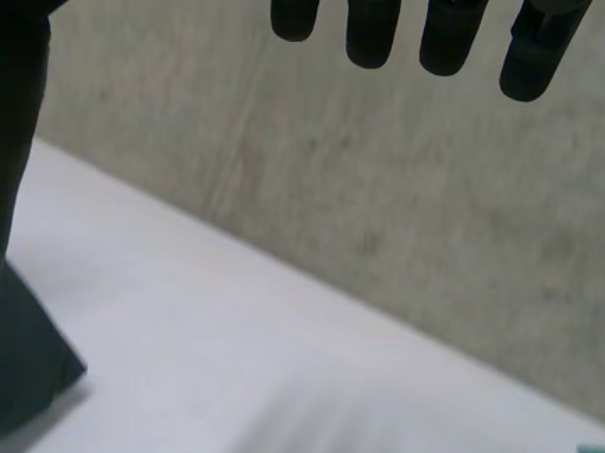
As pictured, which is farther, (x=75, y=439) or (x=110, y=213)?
(x=110, y=213)

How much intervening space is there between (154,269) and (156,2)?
1.207ft

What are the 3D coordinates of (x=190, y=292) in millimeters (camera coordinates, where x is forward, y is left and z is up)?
(532, 110, -65)

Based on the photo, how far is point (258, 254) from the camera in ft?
2.290

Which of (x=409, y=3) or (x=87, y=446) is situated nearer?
(x=87, y=446)

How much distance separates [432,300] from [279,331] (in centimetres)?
22.0

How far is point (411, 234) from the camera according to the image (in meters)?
0.650

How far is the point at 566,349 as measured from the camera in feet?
2.012

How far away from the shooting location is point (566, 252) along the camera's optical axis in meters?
0.600

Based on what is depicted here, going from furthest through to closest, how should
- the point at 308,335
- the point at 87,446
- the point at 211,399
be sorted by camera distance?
the point at 308,335, the point at 211,399, the point at 87,446

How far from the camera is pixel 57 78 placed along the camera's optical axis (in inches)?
30.62

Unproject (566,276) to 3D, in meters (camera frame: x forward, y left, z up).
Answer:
(0.603, -0.283, -0.055)

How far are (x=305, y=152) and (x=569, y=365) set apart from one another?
38.5cm

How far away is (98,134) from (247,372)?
0.485 m

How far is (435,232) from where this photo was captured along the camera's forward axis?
640 mm

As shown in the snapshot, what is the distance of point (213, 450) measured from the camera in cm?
33.4

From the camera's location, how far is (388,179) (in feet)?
2.130

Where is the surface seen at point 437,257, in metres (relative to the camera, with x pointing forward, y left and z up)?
(0.645, -0.155, -0.036)

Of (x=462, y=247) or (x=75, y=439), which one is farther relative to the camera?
(x=462, y=247)

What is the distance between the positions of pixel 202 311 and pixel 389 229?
260 mm

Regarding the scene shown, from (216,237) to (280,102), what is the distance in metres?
0.185

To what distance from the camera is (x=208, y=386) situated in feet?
1.298

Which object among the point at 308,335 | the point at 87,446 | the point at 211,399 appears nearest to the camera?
the point at 87,446
